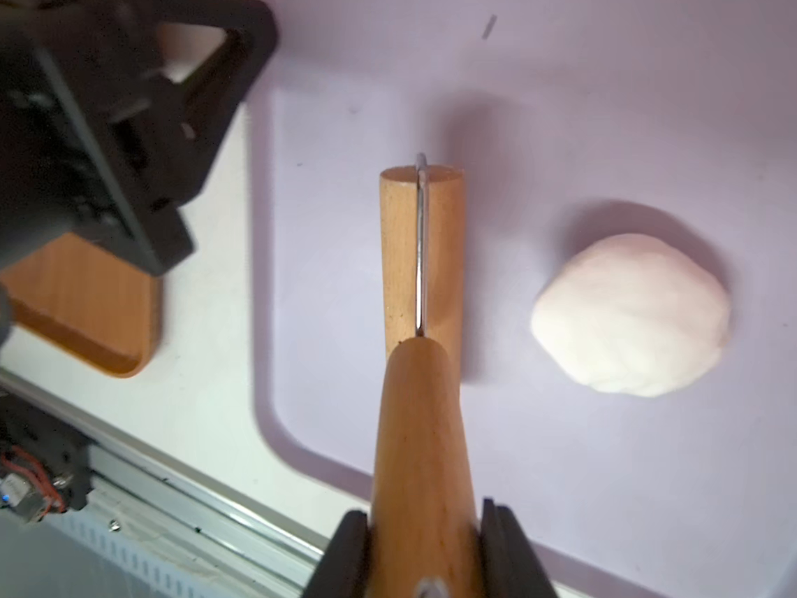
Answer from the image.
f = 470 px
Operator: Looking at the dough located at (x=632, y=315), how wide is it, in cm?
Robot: 6.3 cm.
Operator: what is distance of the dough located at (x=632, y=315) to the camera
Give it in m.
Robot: 0.172 m.
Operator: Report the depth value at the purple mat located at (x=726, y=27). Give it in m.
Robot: 0.152 m.
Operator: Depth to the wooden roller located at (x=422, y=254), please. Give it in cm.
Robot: 15.3 cm.
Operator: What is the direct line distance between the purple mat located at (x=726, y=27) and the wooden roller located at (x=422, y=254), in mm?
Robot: 120 mm.
